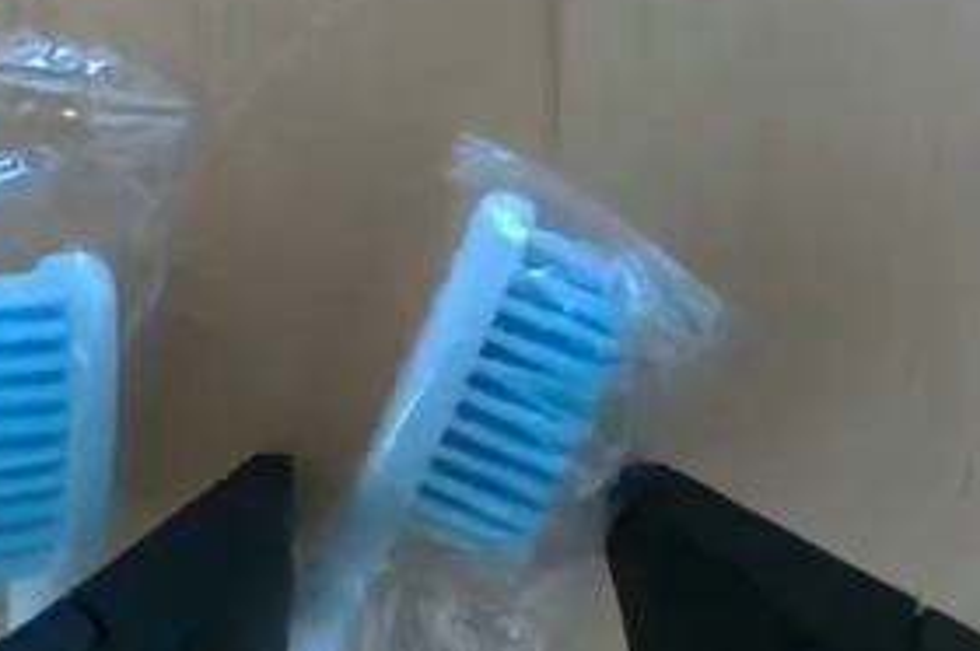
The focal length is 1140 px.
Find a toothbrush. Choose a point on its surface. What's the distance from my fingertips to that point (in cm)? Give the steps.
Where the fingertips would meet: pixel (454, 507), depth ≈ 11.0 cm
Toothbrush: pixel (15, 330), depth ≈ 9.4 cm
Forward = object depth - fingertip depth = 9.4 - 11.0 = -1.6 cm
Right of the fingertips ≈ -3.8 cm
Down from the fingertips ≈ -1.7 cm
Total distance = sqrt(forward^2 + right^2 + down^2) = sqrt((-1.6)^2 + (-3.8)^2 + (-1.7)^2) = 4.5 cm
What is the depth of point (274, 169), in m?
0.10
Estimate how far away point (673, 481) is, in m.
0.10
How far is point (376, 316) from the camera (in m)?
0.10
